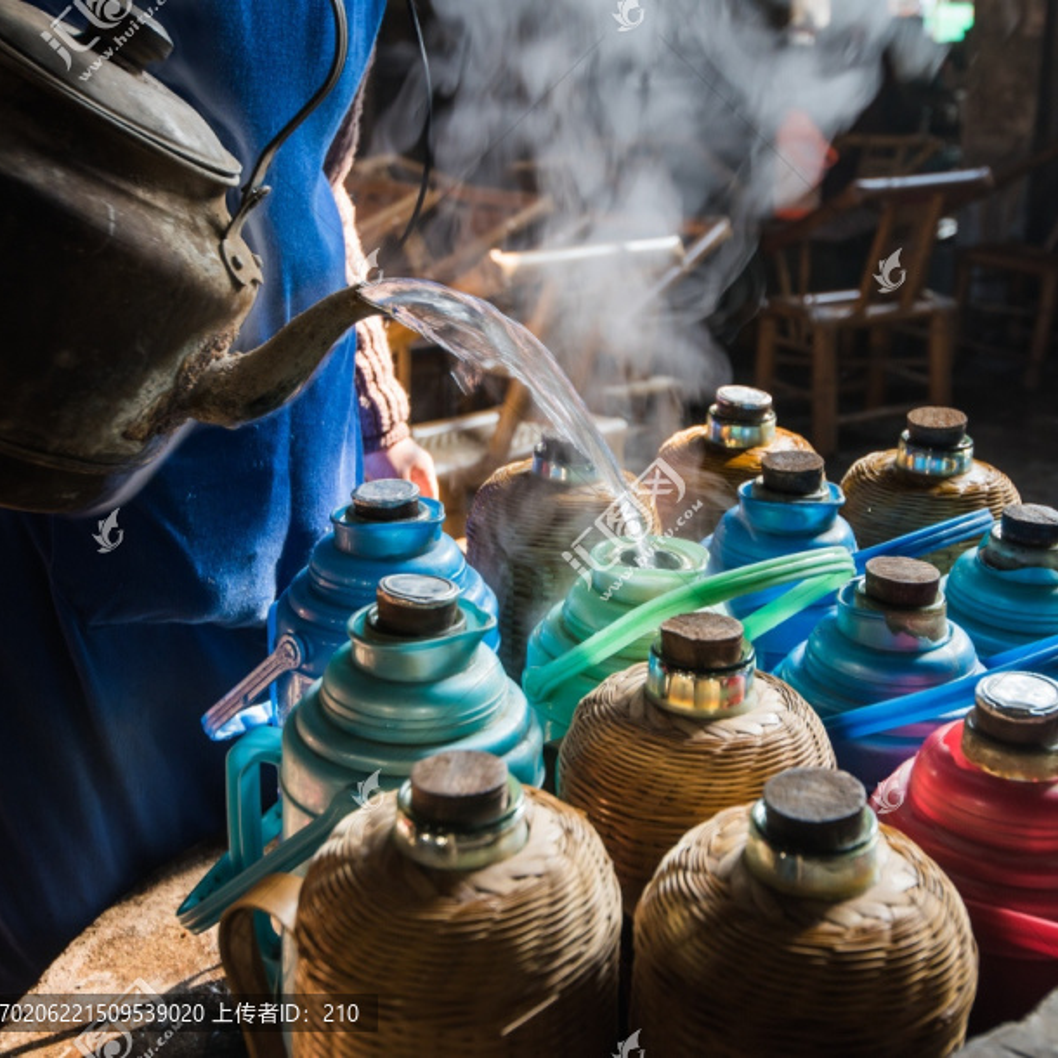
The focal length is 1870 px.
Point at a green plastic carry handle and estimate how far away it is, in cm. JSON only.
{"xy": [703, 597], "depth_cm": 103.8}
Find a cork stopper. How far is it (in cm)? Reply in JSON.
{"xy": [814, 810], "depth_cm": 79.8}
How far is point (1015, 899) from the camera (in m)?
0.885
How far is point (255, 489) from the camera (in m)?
1.391
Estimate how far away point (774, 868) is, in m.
0.800
